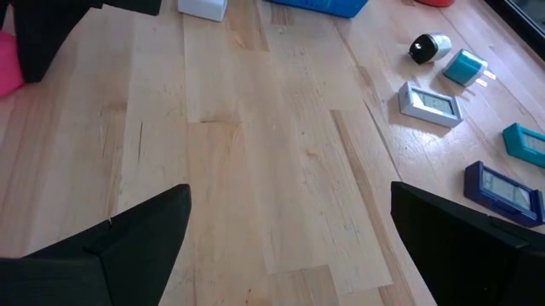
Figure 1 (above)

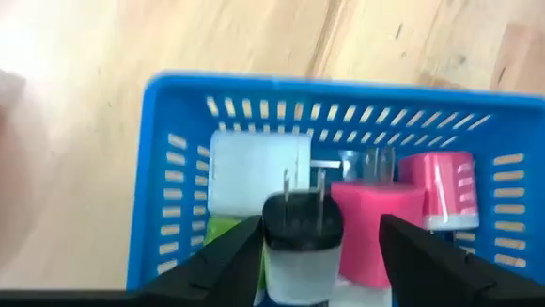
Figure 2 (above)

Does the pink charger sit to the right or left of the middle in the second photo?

right

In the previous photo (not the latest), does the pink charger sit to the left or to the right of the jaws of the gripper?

left

